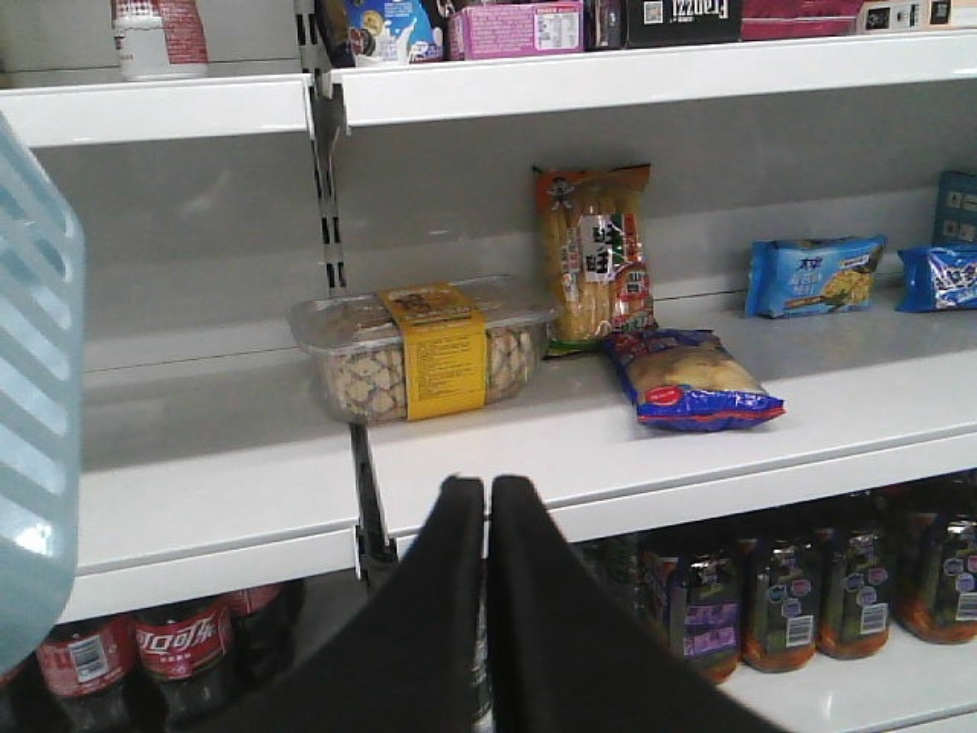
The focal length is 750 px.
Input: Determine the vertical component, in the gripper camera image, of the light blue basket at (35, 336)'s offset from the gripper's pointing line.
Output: 2 cm up
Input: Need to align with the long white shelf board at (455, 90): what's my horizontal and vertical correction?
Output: 2 cm to the left / 5 cm up
